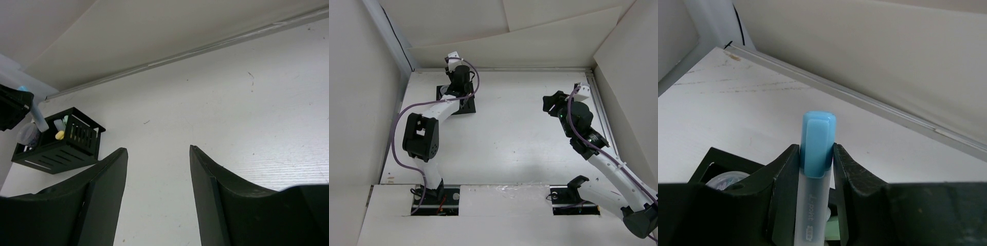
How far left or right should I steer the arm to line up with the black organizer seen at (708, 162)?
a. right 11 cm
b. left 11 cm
b
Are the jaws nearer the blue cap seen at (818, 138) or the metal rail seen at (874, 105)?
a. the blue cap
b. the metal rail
a
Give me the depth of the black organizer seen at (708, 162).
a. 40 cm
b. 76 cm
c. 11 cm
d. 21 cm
d
